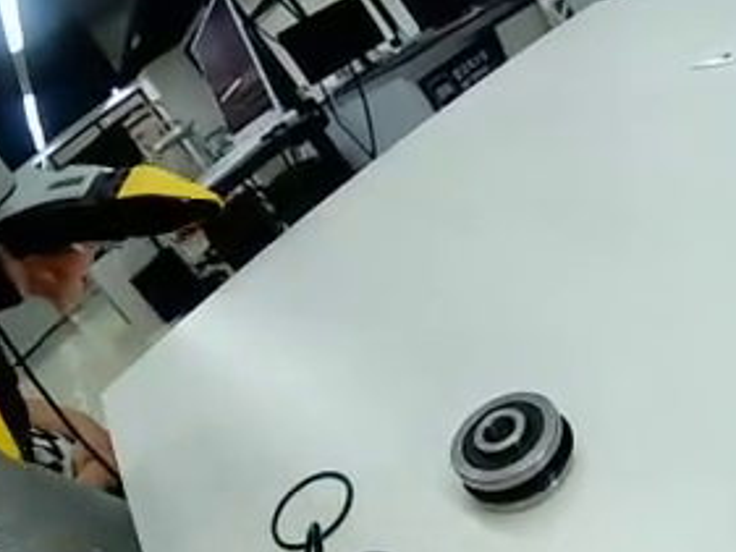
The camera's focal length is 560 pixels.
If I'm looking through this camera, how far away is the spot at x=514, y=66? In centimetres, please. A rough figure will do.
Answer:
83 cm
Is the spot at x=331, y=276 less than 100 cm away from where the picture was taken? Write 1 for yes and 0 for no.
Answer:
1
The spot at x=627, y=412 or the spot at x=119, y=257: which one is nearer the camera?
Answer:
the spot at x=627, y=412
